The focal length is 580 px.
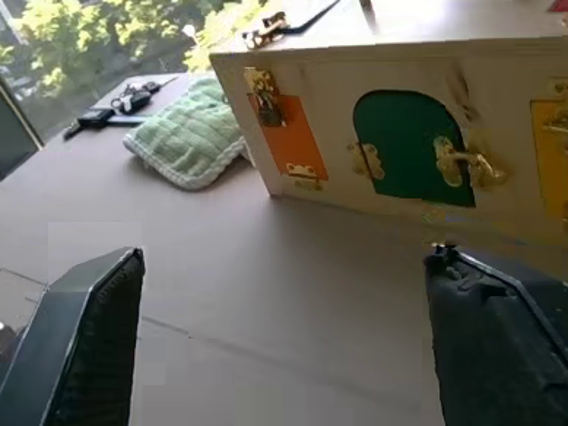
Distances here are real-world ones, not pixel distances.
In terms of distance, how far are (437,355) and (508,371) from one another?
0.095 feet

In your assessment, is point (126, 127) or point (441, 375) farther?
point (126, 127)

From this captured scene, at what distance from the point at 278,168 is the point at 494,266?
343 mm

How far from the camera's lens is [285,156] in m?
0.408

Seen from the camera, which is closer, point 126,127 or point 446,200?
point 446,200

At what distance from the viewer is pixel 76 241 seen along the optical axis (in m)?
0.548

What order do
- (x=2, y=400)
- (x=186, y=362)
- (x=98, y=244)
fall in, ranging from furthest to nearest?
(x=98, y=244) → (x=186, y=362) → (x=2, y=400)

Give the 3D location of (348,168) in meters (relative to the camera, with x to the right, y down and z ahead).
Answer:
(0.040, -0.027, 0.375)

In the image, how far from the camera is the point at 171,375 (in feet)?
1.167

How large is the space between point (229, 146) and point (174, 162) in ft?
0.227

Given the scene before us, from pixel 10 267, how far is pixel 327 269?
344 mm

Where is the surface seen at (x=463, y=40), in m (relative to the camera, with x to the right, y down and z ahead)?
(0.080, -0.077, 0.271)

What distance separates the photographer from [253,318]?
1.228 feet

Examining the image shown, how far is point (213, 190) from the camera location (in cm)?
52.6

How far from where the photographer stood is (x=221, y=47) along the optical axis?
39.6 cm

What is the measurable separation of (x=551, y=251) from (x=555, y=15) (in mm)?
124

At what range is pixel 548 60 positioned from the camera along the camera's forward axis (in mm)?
254

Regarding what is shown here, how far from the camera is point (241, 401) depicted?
0.321 metres

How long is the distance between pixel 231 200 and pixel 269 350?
18.4cm

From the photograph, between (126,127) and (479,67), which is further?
(126,127)

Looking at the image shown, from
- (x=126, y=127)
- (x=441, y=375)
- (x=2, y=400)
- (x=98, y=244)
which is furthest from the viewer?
(x=126, y=127)

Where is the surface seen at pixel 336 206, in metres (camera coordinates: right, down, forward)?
(0.036, -0.004, 0.410)

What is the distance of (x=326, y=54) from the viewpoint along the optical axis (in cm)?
32.7
